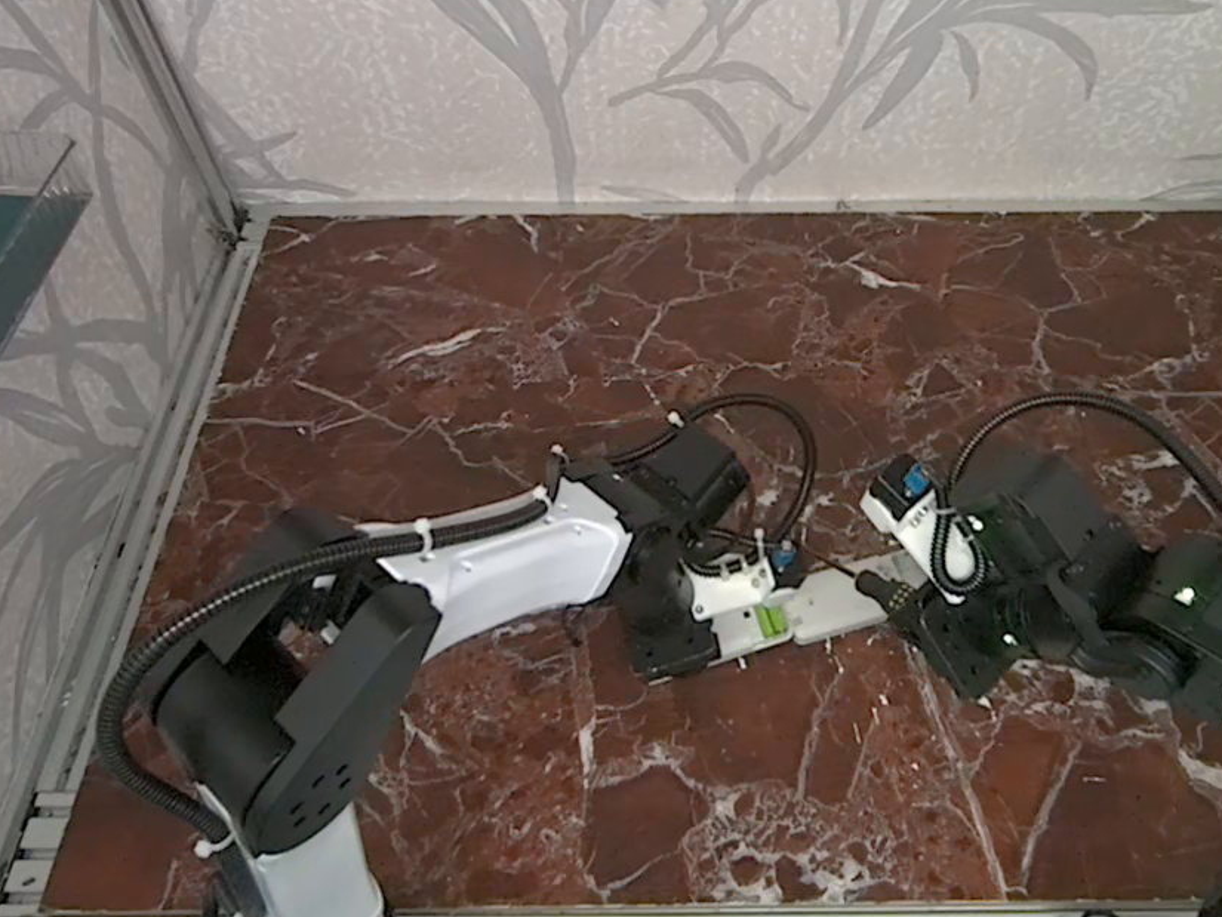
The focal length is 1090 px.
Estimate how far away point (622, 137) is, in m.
1.216
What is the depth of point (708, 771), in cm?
85.6
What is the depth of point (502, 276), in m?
1.198
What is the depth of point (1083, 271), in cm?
119.7
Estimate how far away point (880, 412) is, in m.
1.076
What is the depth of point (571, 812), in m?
0.836
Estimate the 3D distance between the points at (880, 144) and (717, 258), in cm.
22.7
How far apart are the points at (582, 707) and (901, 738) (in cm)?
25.8
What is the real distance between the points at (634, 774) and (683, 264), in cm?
54.2
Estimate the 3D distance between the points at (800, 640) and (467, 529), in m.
0.438
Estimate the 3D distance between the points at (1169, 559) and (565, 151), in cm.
83.7
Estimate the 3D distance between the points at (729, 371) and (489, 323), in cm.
26.2
